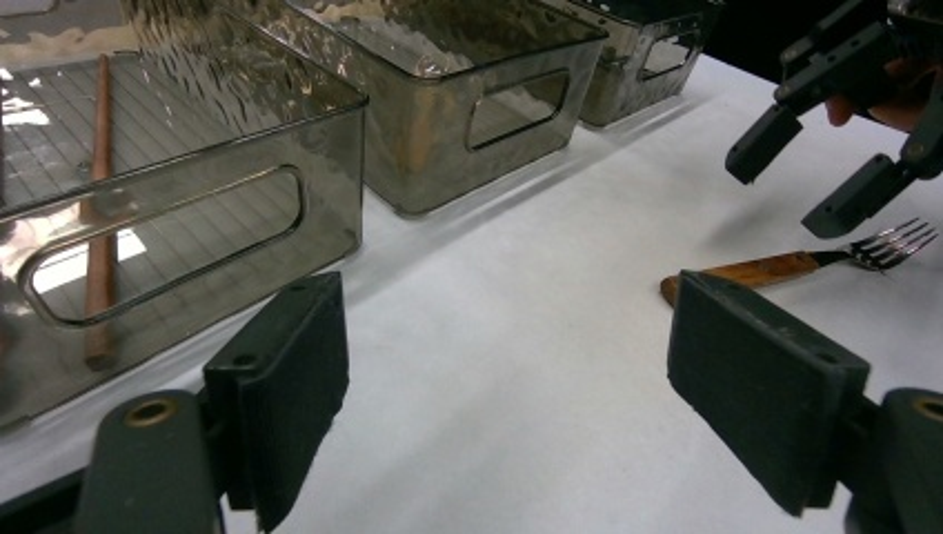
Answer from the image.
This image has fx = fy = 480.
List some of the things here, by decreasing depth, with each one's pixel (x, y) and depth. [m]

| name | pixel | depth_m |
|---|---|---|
| clear gray plastic bin | [648, 56] | 0.346 |
| fork with wooden handle | [884, 250] | 0.300 |
| clear gray plastic bin | [463, 94] | 0.221 |
| brown wooden stick | [101, 290] | 0.181 |
| clear gray plastic bin | [236, 179] | 0.157 |

